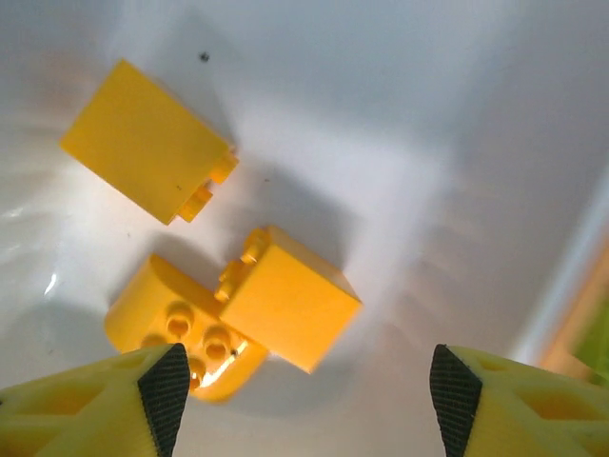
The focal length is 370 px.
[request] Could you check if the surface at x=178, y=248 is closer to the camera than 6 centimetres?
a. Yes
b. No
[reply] b
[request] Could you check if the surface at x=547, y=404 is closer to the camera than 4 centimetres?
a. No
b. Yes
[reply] a
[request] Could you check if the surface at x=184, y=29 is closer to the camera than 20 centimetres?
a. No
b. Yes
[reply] b
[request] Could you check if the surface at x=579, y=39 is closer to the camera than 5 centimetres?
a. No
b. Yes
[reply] a
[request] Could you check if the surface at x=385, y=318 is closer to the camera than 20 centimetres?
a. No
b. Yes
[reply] b
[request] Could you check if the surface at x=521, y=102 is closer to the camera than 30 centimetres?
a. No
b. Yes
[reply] b
